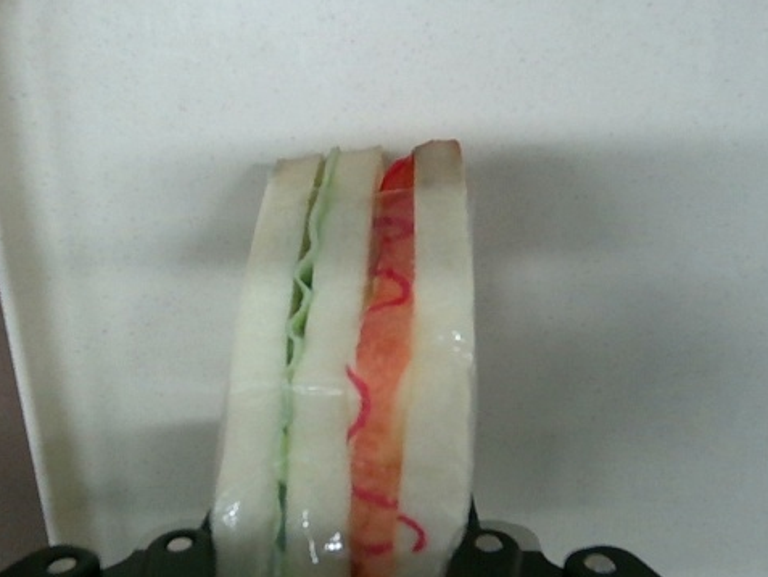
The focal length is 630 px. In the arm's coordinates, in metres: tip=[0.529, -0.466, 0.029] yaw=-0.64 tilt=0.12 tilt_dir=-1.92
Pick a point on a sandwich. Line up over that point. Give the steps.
Sandwich: at (351, 410)
Spot straight below the gripper: (356, 441)
Offset right in the image ≈ 0.003 m
Offset up in the image ≈ 0.042 m
Image right, in the arm's axes = (cos(yaw), sin(yaw)) = (cos(-0.64), sin(-0.64)) = (0.802, -0.597)
Image up, in the arm's axes = (-sin(yaw), cos(yaw)) = (0.597, 0.802)
Move = offset right × image right + offset up × image up = 0.003 × (0.802, -0.597) + 0.042 × (0.597, 0.802) = (0.027, 0.032) m
Goal = tip + move = (0.529, -0.466) + (0.027, 0.032) = (0.556, -0.434) m
Distance to move = √(0.027² + 0.032²) = 0.042 m
Already lined up (within 0.02 m)? 0.042 ≥ 0.02, so no
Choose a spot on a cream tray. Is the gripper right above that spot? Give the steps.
Cream tray: at (686, 87)
Spot straight below the gripper: (356, 441)
Offset right in the image ≈ 0.088 m
Offset up in the image ≈ 0.101 m
Image right, in the arm's axes = (cos(yaw), sin(yaw)) = (cos(-0.64), sin(-0.64)) = (0.802, -0.597)
Image up, in the arm's axes = (-sin(yaw), cos(yaw)) = (0.597, 0.802)
Move = offset right × image right + offset up × image up = 0.088 × (0.802, -0.597) + 0.101 × (0.597, 0.802) = (0.131, 0.028) m
Goal = tip + move = (0.529, -0.466) + (0.131, 0.028) = (0.660, -0.438) m
Distance to move = √(0.131² + 0.028²) = 0.134 m
Lined up (within 0.02 m)? 0.134 ≥ 0.02, so no
